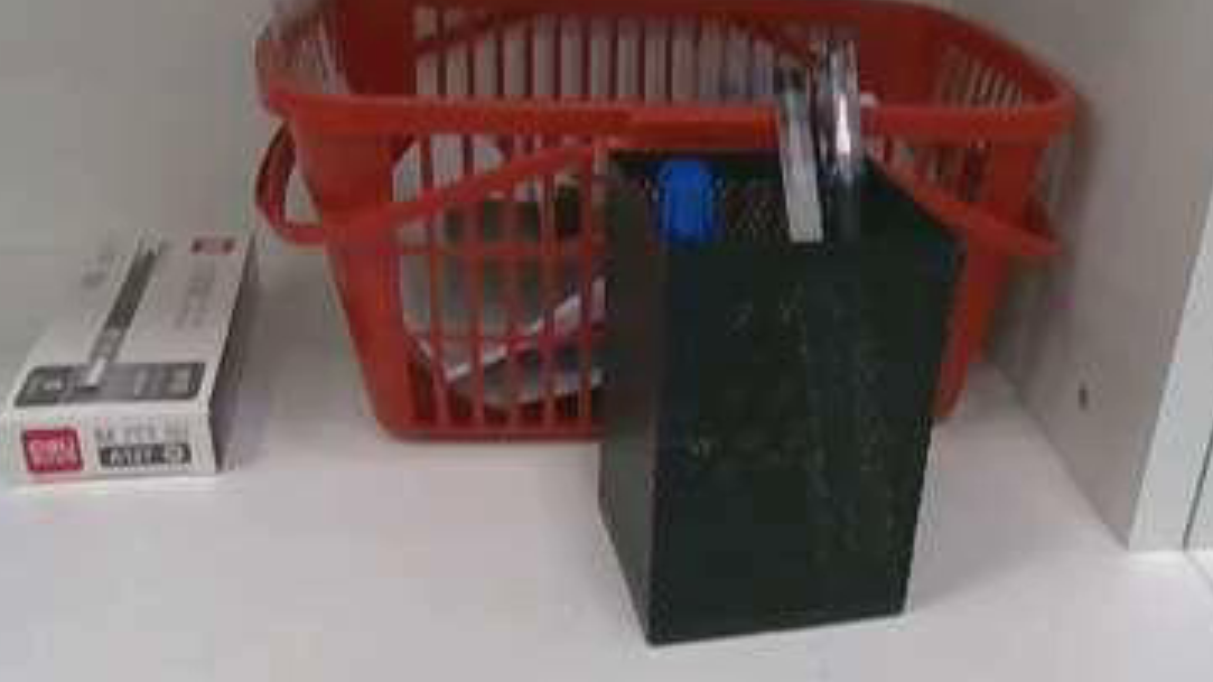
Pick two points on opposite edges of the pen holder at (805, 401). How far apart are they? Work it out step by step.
Physical size ≈ 8.4 cm
Edges: (607, 397), (929, 405)
Apparent size = √((929 - 607)² + (405 - 397)²) = 322 px
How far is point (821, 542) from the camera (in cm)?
33.9
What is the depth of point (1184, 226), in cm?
35.9
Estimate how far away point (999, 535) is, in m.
0.400
